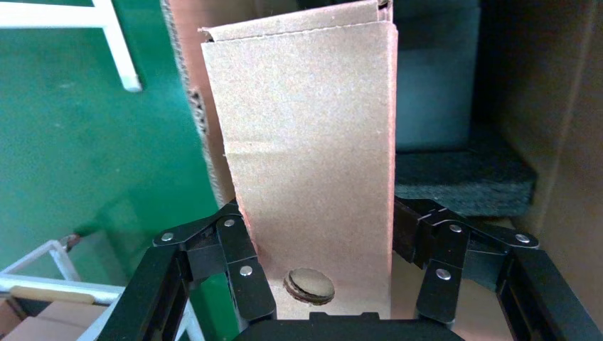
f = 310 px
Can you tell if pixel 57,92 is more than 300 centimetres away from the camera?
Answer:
No.
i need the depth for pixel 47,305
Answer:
115.4 centimetres.
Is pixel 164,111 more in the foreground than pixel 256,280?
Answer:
No.
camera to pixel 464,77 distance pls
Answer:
37.0 centimetres.
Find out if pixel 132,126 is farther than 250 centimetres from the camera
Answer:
No.
